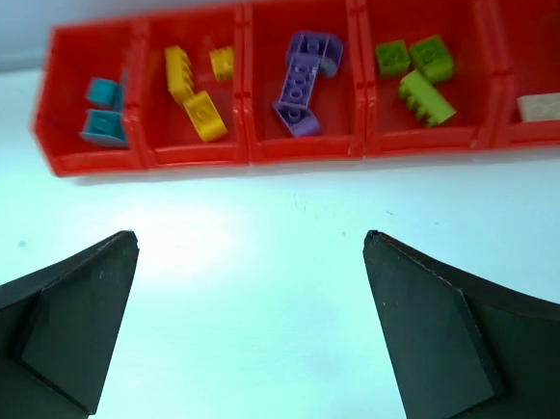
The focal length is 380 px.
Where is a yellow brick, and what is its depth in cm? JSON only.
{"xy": [223, 58], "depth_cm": 46.9}
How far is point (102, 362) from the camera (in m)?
0.118
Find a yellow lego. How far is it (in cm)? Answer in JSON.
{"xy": [200, 110], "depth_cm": 44.9}
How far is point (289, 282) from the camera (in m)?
0.396
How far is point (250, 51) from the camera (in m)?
0.397
